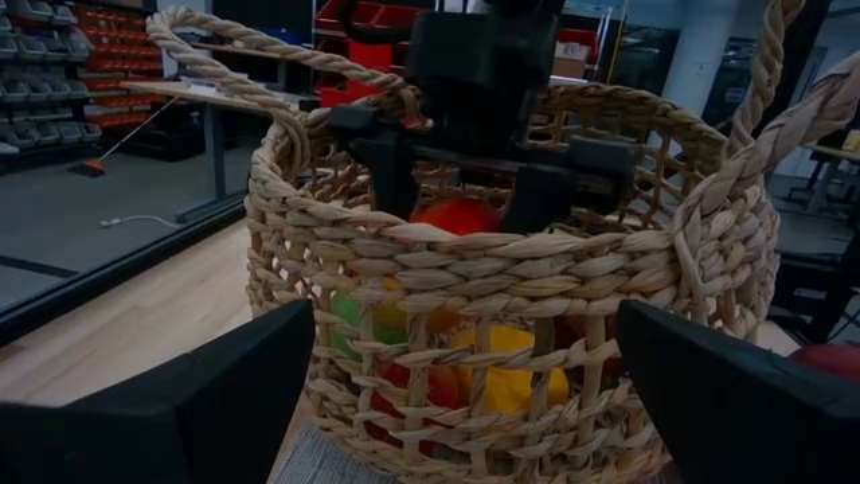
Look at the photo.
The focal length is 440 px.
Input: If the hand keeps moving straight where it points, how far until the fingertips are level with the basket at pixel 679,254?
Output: Approx. 1.5 inches
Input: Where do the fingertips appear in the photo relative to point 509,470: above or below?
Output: Above
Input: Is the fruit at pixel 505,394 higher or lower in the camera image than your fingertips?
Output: Lower
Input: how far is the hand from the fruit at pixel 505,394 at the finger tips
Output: Approx. 2.8 inches
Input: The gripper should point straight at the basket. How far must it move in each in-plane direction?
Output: Right 2.8 inches, then up 0.1 inches
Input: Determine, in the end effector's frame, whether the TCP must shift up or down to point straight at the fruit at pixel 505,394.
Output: Down
